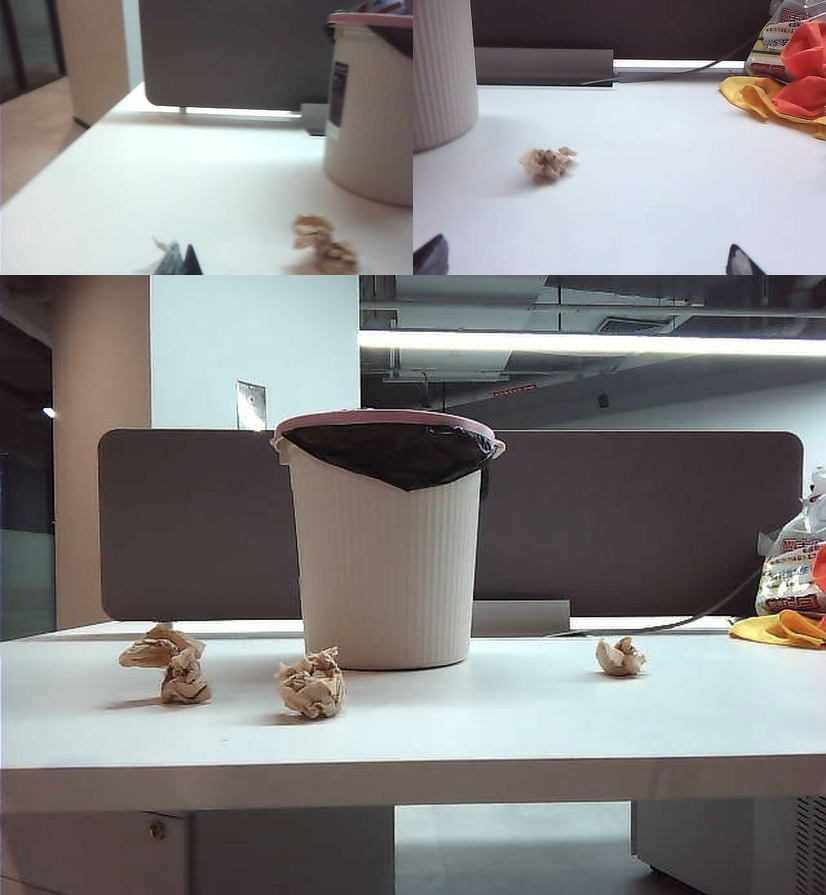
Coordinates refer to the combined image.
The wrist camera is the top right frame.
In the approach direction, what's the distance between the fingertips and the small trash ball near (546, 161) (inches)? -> 10.3 inches
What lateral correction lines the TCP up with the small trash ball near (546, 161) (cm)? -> 8.3 centimetres to the left
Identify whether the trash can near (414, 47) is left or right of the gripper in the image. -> left
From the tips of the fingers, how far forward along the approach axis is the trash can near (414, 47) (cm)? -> 33.0 centimetres
